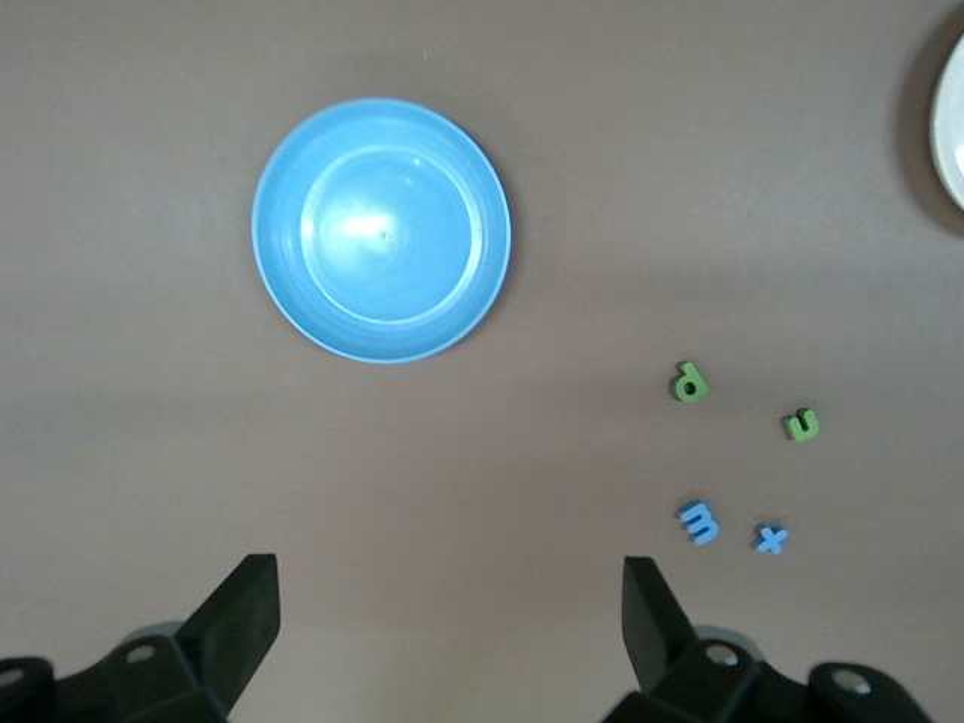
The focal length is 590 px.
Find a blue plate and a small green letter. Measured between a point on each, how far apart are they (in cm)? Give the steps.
Blue plate: pixel (380, 222), depth ≈ 46.5 cm
Small green letter: pixel (690, 387), depth ≈ 50.3 cm
Offset in the image plane ≈ 29.3 cm
Depth offset = 50.3 - 46.5 = 3.8 cm
Straight-line distance = √(offset in the image plane² + depth offset²) = √(29.3² + 3.8²) = 29.5 cm
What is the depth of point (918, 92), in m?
0.45
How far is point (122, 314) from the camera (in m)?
0.48
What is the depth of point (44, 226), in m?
0.47
